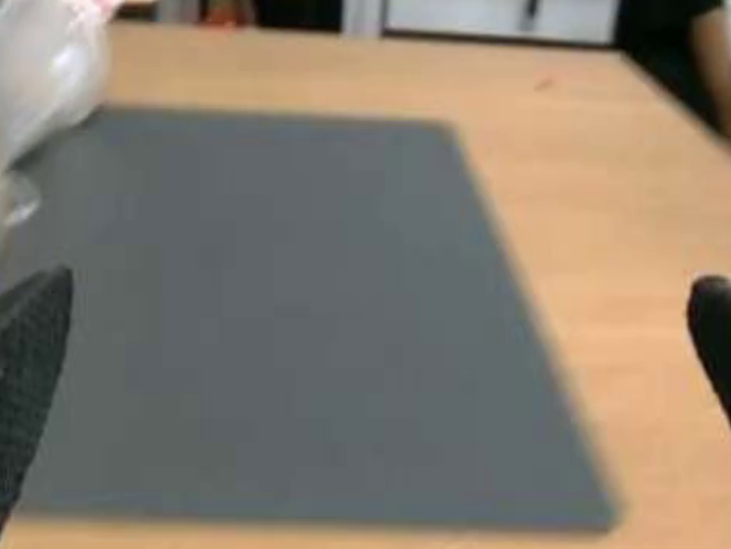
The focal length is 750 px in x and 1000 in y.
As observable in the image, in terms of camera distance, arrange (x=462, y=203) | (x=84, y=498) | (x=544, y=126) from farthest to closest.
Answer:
(x=544, y=126) → (x=462, y=203) → (x=84, y=498)

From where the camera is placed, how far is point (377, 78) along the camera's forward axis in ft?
2.343

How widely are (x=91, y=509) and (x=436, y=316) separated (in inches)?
7.46

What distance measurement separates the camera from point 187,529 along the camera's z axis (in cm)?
27.1

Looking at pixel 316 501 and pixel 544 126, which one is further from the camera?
pixel 544 126

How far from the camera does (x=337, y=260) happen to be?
43.3 cm

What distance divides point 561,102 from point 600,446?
1.366 feet

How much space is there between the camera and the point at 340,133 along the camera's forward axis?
0.595 metres

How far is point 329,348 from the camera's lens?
364mm

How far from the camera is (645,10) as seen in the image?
1.758m

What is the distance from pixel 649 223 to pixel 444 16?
2.512 metres

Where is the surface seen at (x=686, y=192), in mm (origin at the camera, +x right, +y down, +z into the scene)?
(227, -44, 542)

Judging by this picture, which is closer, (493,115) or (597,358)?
(597,358)

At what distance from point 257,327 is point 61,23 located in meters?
0.262

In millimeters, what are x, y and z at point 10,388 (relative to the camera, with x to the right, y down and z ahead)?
(-44, 11, 91)

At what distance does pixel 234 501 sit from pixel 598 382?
0.179m

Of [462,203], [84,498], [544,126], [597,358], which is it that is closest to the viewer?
[84,498]

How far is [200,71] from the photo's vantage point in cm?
69.6

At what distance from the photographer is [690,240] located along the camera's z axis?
48.4 centimetres

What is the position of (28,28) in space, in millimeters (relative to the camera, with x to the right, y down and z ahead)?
(-233, -128, 500)

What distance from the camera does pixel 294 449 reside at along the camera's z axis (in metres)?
0.309

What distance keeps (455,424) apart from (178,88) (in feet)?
1.375

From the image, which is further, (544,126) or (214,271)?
(544,126)
